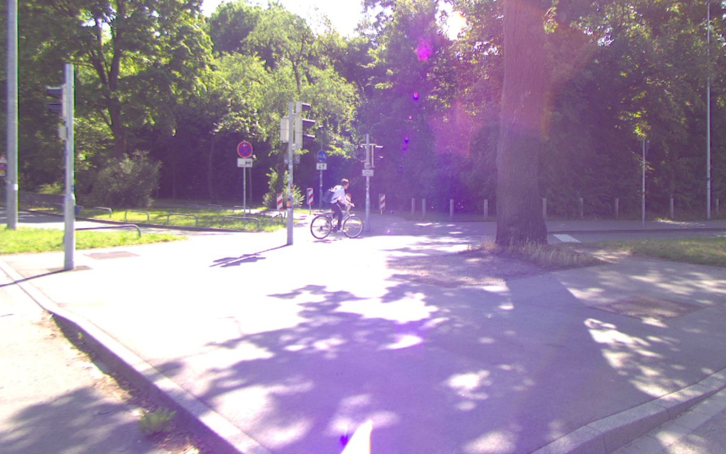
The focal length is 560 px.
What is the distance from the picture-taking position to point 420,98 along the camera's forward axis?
104 ft

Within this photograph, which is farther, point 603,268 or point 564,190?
point 564,190

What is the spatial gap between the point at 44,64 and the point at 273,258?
27.7m

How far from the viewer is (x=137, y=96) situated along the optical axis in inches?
1295

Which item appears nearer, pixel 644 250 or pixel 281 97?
pixel 644 250

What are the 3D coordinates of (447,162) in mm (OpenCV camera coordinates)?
(4481, -3239, 28962)

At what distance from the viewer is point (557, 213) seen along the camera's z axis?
24.9m

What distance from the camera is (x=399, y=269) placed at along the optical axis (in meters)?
9.26

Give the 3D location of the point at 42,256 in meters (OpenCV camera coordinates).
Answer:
(-6.37, 0.55, 11.66)

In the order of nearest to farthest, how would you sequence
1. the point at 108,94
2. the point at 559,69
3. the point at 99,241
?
the point at 99,241, the point at 559,69, the point at 108,94

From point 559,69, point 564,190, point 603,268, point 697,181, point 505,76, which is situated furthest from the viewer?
point 697,181

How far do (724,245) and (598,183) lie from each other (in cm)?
1391

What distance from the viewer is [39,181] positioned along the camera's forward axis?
49757 millimetres

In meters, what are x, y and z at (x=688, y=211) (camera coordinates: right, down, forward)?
(16.29, -0.74, 27.19)

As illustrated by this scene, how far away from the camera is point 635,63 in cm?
2221

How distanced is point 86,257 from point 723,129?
29506mm

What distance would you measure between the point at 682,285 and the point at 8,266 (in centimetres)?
1116

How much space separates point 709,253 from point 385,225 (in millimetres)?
13180

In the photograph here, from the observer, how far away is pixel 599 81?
78.3ft

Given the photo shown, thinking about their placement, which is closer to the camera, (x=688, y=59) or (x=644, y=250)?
(x=644, y=250)

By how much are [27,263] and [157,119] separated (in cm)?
2320

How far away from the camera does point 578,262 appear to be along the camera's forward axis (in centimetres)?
968

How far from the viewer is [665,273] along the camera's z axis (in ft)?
28.7
